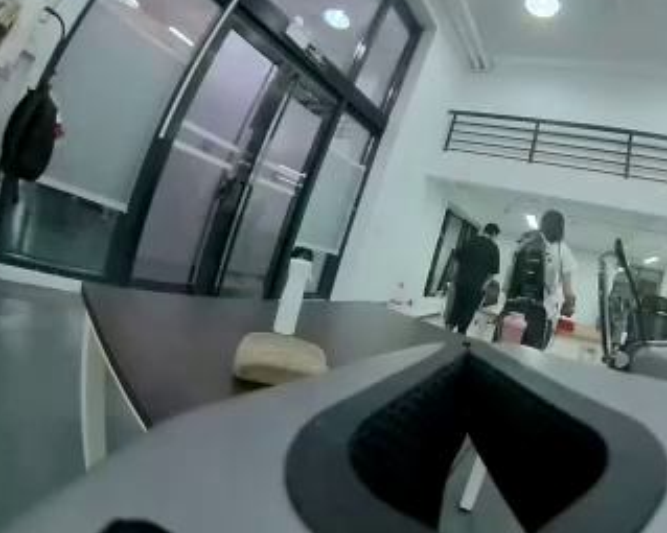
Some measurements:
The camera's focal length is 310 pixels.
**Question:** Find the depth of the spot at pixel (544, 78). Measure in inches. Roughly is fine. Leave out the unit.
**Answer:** 144

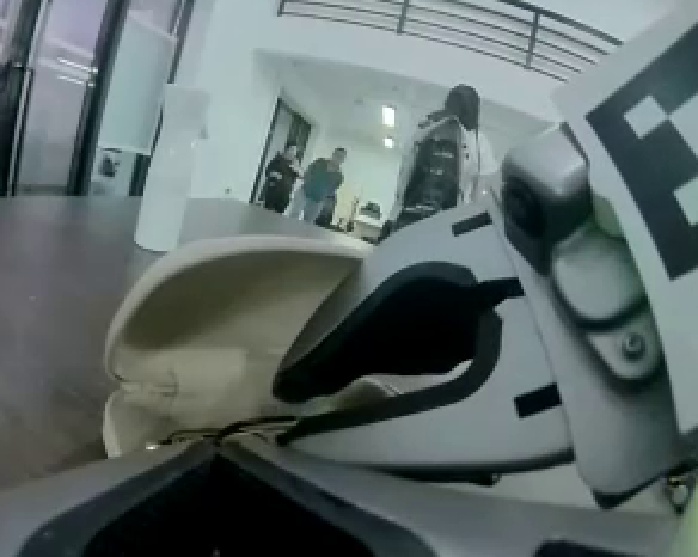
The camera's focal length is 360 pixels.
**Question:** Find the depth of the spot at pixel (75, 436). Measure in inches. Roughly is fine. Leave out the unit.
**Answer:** 5

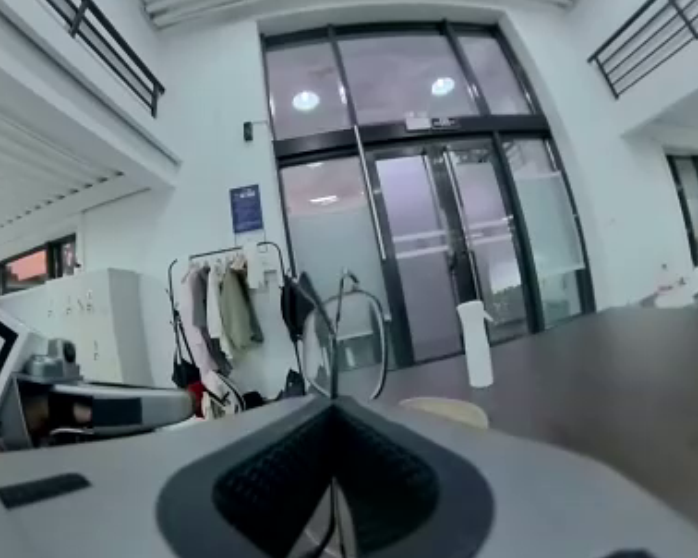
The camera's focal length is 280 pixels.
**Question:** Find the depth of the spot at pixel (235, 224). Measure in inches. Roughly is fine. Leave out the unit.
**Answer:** 98

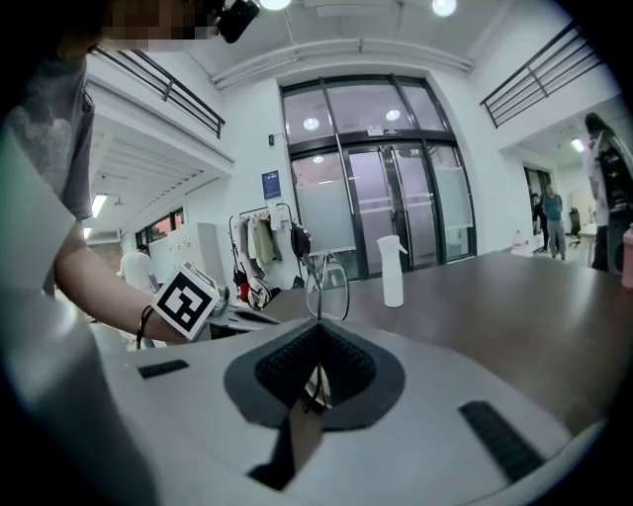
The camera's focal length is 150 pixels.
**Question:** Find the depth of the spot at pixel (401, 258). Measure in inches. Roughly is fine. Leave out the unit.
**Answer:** 98

